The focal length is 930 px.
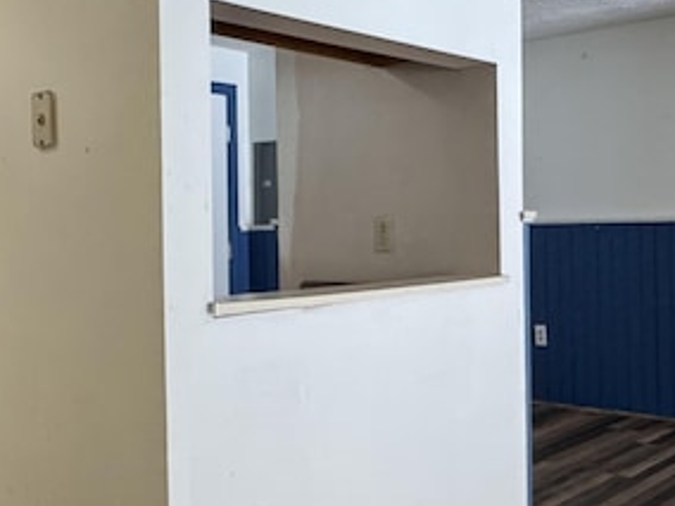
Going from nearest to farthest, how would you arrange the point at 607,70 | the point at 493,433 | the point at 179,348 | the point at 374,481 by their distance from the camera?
the point at 179,348 → the point at 374,481 → the point at 493,433 → the point at 607,70

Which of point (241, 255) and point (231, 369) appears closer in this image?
point (231, 369)

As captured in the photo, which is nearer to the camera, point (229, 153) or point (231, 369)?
point (231, 369)

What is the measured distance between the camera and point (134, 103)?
170 centimetres

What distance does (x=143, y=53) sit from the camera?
1.68 metres

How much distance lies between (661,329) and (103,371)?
3.94 meters

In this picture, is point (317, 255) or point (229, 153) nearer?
point (317, 255)

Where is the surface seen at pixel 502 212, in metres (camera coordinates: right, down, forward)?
(0.45, -0.11, 2.54)

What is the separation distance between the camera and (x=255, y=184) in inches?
230

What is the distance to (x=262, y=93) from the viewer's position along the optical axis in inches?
229

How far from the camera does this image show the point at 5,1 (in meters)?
1.98

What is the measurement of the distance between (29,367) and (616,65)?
4.19 metres

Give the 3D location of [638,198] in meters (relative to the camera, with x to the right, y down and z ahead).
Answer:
(1.66, -0.31, 5.20)

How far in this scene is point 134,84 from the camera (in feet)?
5.57

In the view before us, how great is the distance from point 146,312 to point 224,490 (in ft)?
1.25

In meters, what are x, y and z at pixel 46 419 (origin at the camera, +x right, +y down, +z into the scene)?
(-0.61, 0.35, 1.93)

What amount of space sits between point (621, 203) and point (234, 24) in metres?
3.72

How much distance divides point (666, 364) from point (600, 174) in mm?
1119

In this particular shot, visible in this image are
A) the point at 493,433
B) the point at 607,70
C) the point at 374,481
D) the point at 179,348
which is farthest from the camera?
the point at 607,70

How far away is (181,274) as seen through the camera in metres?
1.69

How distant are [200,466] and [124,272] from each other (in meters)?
0.39

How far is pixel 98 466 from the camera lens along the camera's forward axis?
5.95 ft

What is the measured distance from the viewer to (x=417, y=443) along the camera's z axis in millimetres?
2251
